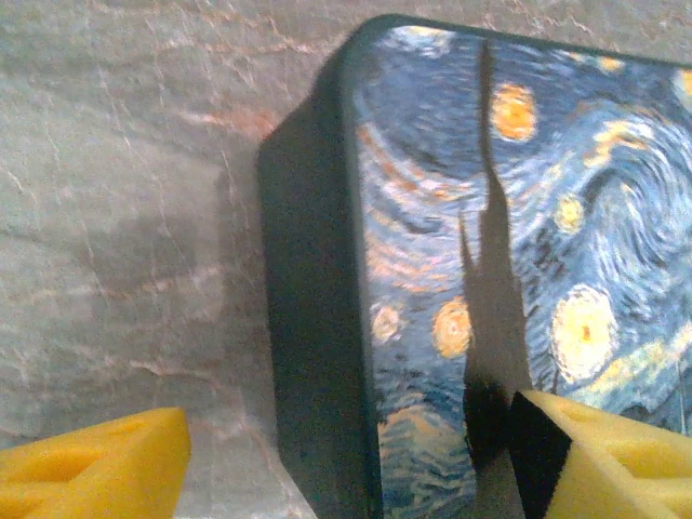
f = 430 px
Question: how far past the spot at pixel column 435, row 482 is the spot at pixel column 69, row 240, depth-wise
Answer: about 3.7 cm

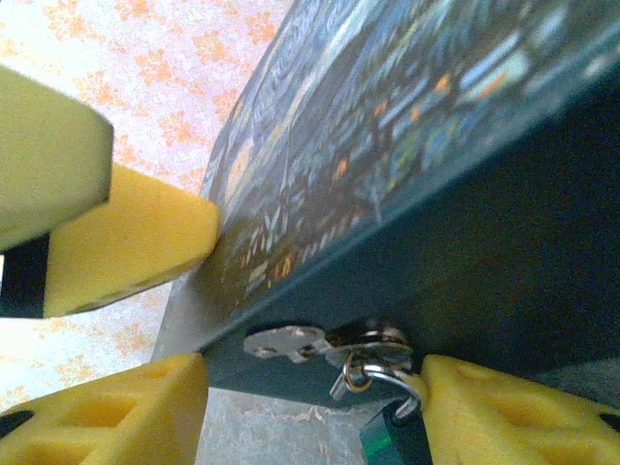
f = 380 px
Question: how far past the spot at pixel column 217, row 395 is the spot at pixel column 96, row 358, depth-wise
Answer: about 33.5 cm

